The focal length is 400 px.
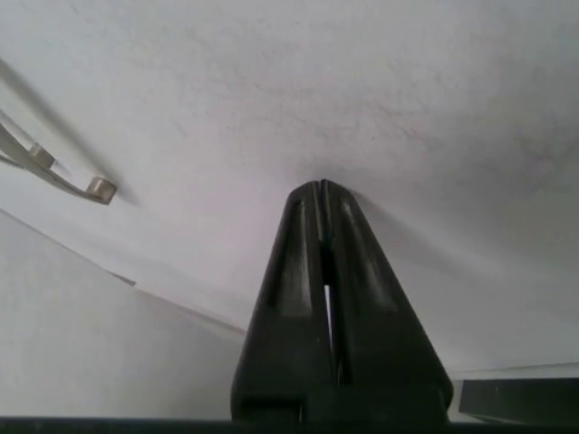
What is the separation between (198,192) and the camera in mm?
226

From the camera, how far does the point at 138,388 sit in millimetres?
870

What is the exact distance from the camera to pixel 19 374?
89.0cm

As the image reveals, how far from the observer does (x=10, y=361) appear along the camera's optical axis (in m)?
0.90

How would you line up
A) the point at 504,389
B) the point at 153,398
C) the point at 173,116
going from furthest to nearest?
the point at 153,398, the point at 504,389, the point at 173,116

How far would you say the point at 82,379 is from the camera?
2.895 feet

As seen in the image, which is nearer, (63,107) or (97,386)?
(63,107)

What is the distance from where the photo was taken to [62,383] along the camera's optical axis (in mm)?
879

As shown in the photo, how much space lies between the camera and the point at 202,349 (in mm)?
894

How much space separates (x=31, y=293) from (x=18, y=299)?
3.3 centimetres

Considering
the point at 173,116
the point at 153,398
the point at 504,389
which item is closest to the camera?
the point at 173,116

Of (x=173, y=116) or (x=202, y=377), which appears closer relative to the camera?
(x=173, y=116)

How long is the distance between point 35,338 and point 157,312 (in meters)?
0.29

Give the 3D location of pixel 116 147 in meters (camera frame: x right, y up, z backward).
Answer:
(-0.094, 0.038, -0.213)

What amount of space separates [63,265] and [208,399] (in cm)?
49.5

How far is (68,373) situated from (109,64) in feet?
3.12

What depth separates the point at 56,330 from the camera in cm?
92.5

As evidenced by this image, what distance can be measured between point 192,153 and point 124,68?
0.171ft

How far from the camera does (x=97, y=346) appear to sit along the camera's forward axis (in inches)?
35.73

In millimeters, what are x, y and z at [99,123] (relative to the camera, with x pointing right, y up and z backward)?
(-94, 47, -195)

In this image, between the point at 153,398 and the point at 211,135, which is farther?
the point at 153,398

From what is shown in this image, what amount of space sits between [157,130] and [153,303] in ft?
2.74

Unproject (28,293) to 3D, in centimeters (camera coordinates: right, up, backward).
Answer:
(-64.1, -18.8, -96.3)
